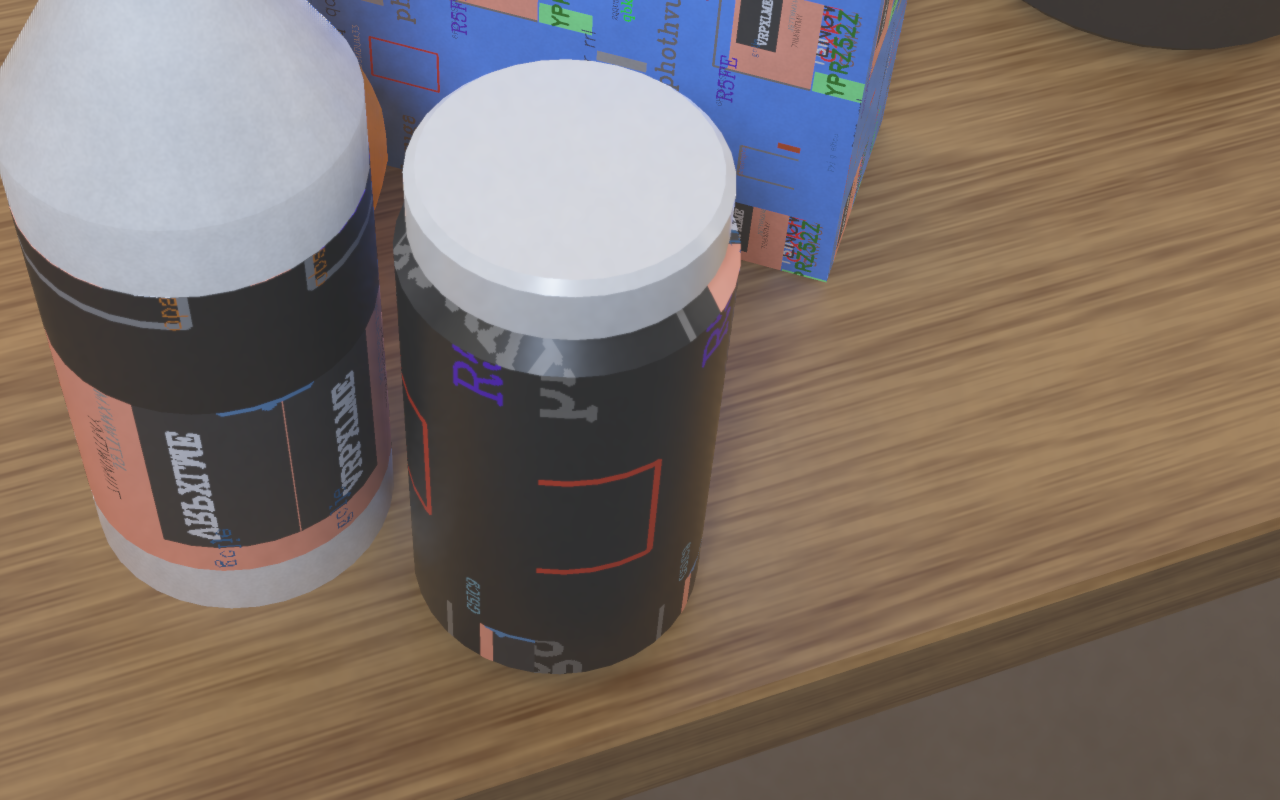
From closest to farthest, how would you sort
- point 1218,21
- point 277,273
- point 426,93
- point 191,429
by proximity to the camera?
point 277,273
point 191,429
point 426,93
point 1218,21

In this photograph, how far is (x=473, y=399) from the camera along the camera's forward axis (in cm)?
34.3

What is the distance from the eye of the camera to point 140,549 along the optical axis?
41.3cm

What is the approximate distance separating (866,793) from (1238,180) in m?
0.697

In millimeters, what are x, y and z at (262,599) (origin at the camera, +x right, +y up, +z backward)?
(-83, -44, -421)

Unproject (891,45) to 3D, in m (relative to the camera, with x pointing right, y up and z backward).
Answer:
(0.064, 0.090, -0.487)

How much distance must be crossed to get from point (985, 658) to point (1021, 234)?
122mm

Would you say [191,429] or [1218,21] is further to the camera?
[1218,21]

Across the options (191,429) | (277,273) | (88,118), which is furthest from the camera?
(191,429)

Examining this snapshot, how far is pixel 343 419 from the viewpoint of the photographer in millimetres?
392

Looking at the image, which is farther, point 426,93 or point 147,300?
point 426,93

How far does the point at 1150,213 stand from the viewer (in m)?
0.515

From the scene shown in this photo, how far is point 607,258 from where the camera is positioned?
1.057 feet

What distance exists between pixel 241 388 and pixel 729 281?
0.096m

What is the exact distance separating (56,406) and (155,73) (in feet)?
0.514

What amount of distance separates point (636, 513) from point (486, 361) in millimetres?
53

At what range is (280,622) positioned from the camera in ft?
1.380

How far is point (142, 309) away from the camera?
34.5 cm

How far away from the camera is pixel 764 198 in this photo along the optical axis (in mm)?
476

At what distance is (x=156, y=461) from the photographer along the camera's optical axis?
38.2 centimetres

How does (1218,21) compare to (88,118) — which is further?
(1218,21)

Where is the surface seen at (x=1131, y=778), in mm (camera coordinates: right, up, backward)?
(300, -231, -1171)

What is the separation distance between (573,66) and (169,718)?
0.164m
